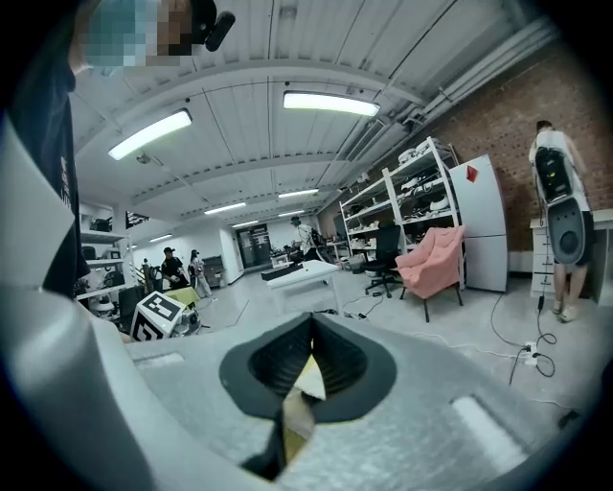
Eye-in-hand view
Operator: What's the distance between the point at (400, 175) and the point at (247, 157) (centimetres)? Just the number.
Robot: 307
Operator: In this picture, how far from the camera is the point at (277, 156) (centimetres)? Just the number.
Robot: 291
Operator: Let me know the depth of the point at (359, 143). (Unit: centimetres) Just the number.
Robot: 251
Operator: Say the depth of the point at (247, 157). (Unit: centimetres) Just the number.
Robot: 266
